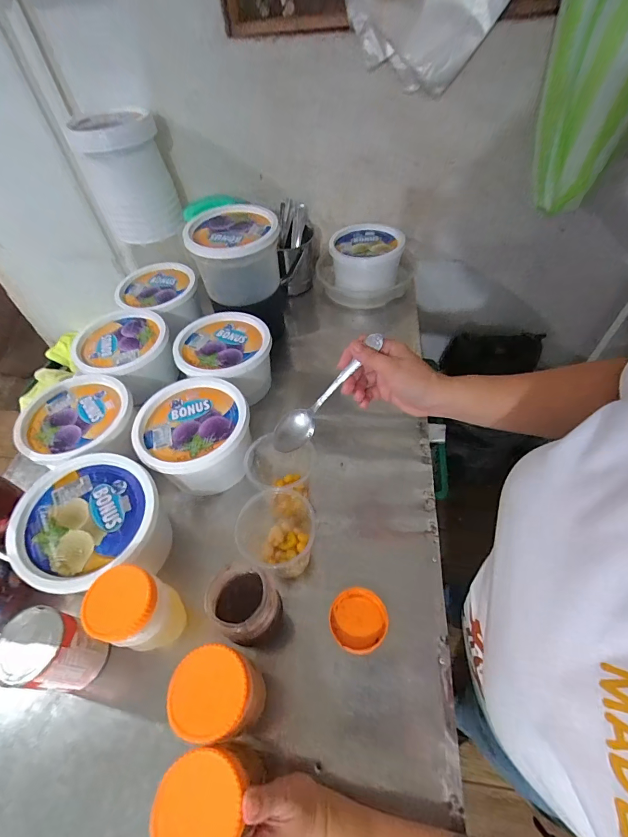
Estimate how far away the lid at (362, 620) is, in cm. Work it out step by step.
Opposite edges: (358, 587), (358, 654)
True size ≈ 8.7 cm
Size in pixels = 654 − 587 = 67 px
Focal length ≈ 370 px
Depth = focal length × true size / size in pixels = 370 × 8.7 / 67 = 48.0 cm
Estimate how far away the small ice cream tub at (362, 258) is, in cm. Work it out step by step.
Opposite edges: (328, 251), (404, 251)
True size ≈ 18.5 cm
Size in pixels = 404 − 328 = 76 px
Depth = focal length × true size / size in pixels = 370 × 18.5 / 76 = 90.1 cm
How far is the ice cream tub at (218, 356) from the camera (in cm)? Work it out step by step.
Opposite edges: (174, 358), (270, 358)
True size ≈ 18.3 cm
Size in pixels = 270 − 174 = 96 px
Depth = focal length × true size / size in pixels = 370 × 18.3 / 96 = 70.5 cm
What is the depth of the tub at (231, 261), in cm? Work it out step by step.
Opposite edges: (236, 203), (236, 307)
True size ≈ 20.4 cm
Size in pixels = 307 − 203 = 104 px
Depth = focal length × true size / size in pixels = 370 × 20.4 / 104 = 72.6 cm
